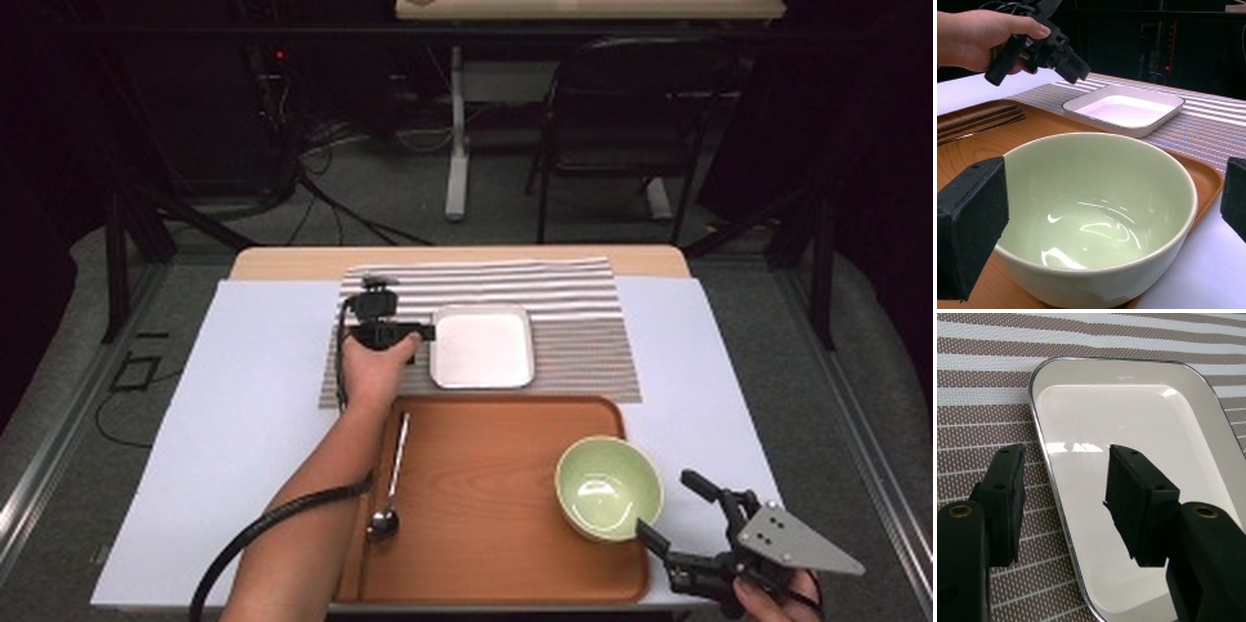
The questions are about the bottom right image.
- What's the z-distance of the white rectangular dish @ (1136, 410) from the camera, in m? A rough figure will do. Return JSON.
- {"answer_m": 0.20}
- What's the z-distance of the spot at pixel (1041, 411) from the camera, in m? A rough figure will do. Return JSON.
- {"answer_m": 0.16}
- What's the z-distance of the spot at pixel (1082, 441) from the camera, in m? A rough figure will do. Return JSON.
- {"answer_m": 0.17}
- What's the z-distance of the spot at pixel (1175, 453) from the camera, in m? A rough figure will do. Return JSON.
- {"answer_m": 0.21}
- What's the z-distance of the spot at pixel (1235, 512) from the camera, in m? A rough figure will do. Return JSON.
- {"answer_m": 0.21}
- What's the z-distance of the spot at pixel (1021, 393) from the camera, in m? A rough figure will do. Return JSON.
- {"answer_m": 0.16}
